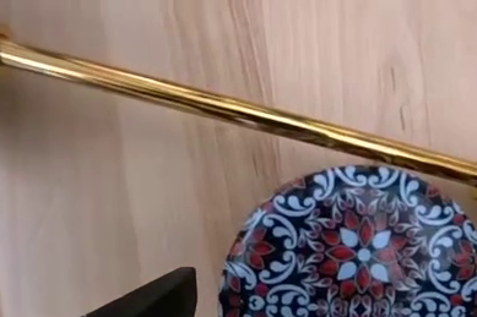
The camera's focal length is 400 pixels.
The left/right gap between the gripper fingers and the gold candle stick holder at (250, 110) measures two centimetres left.
